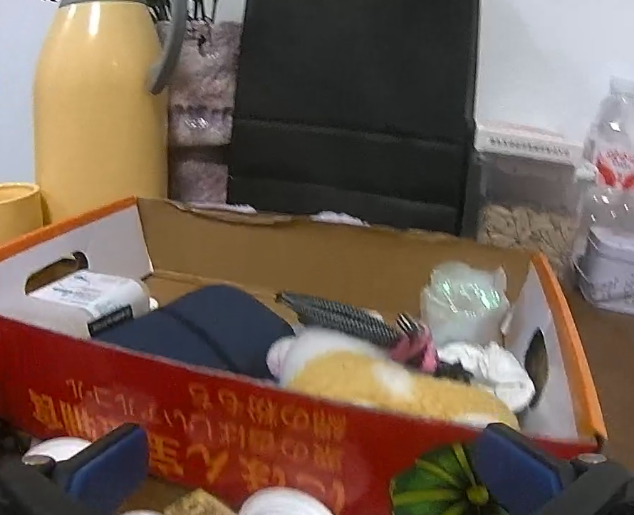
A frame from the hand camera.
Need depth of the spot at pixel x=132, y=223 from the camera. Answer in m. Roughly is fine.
Around 0.43m.
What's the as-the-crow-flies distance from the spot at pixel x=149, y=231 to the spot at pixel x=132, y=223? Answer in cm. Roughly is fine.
Around 2cm.
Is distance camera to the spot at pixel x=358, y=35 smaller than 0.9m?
Yes.
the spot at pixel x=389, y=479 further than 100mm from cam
Yes.
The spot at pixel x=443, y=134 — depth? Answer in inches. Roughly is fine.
Around 19in.
